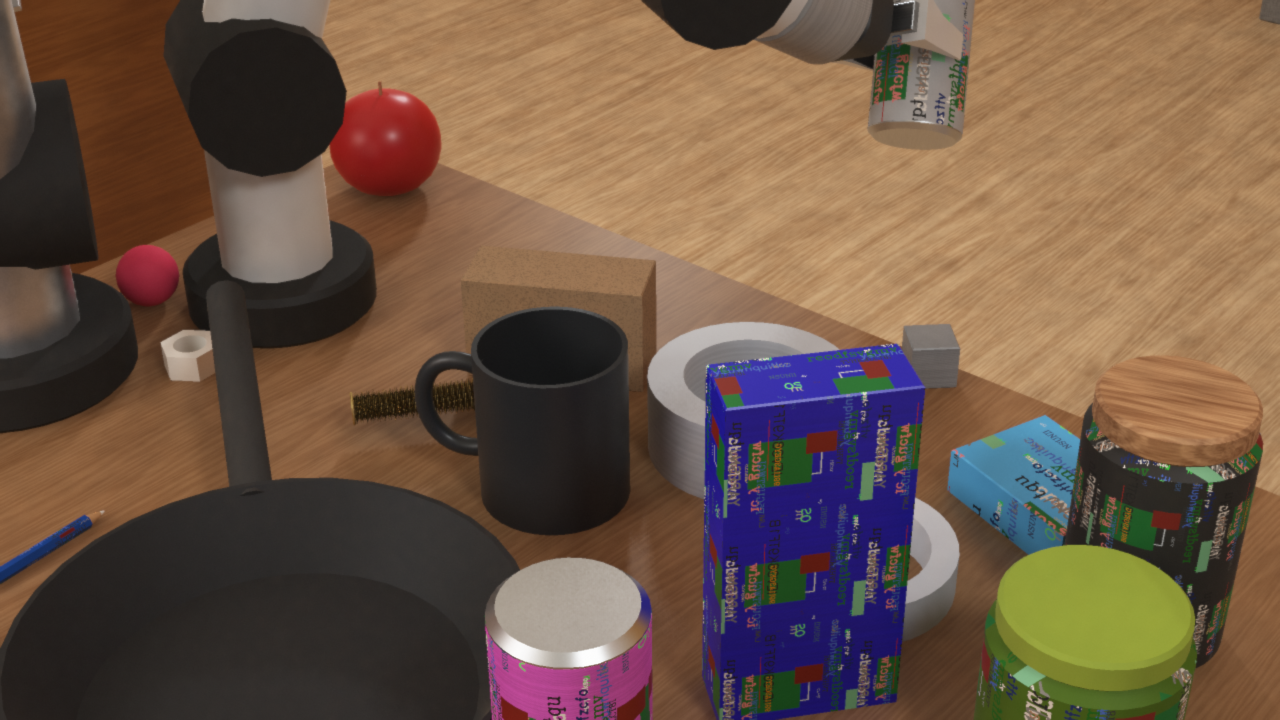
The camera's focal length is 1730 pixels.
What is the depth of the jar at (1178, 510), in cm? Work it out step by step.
True size ≈ 7.7 cm
Edge pixels: (1073, 487), (1246, 525)
Size in the image = sqrt((1246 - 1073)^2 + (525 - 487)^2) = 177 px
Depth = focal length * true size / size in the image = 1730 * 7.7 / 177 = 75.3 cm
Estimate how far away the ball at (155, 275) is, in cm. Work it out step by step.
True size ≈ 3.8 cm
Edge pixels: (116, 275), (178, 275)
Size in the image = 178 - 116 = 62 px
Depth = focal length * true size / size in the image = 1730 * 3.8 / 62 = 106.0 cm
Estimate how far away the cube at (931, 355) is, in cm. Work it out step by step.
True size ≈ 3.8 cm
Edge pixels: (931, 325), (931, 388)
Size in the image = 388 - 325 = 63 px
Depth = focal length * true size / size in the image = 1730 * 3.8 / 63 = 104.3 cm
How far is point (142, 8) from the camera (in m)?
1.361
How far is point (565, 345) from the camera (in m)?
0.950
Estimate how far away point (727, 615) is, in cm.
76.0
